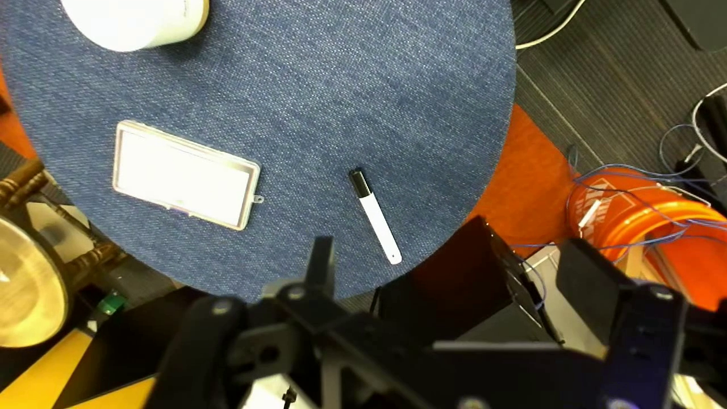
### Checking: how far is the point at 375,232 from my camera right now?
56.2 cm.

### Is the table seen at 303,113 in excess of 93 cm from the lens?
No.

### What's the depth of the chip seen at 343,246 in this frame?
Not found.

